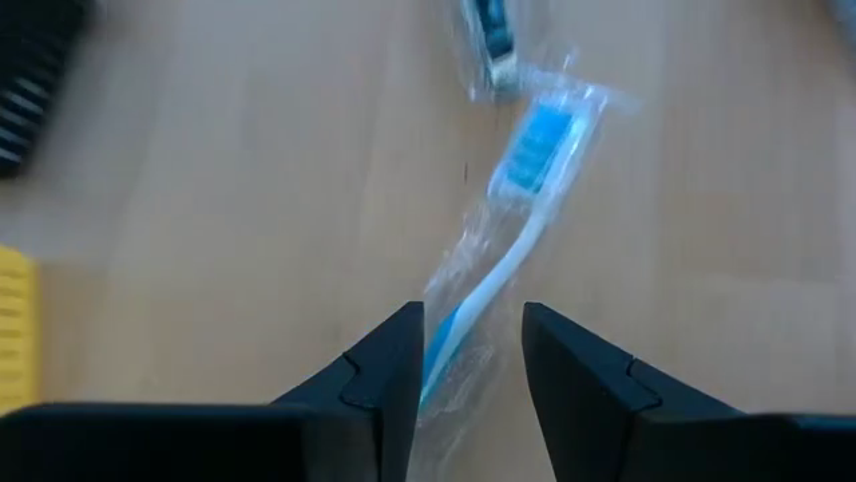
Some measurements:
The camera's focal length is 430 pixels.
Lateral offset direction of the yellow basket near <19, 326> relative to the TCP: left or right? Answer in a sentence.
Measured against the claw, the yellow basket near <19, 326> lies left.

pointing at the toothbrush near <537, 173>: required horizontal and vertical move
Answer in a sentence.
To point right at the toothbrush near <537, 173>, I need to shift 22 millimetres right and 30 millimetres up.

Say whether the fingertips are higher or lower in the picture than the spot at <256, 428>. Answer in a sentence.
The fingertips are higher in the picture.

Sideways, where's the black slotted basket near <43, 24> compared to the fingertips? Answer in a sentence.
I need to move sideways to line up with the black slotted basket near <43, 24>, and the move is 159 millimetres left.

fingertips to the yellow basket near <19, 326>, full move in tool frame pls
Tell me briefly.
Go 152 millimetres left, 21 millimetres down and 32 millimetres forward.

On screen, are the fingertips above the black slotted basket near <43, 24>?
No.

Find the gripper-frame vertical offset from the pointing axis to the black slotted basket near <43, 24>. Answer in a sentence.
The tool-frame vertical offset from the gripper line to the black slotted basket near <43, 24> comes out to 78 millimetres up.

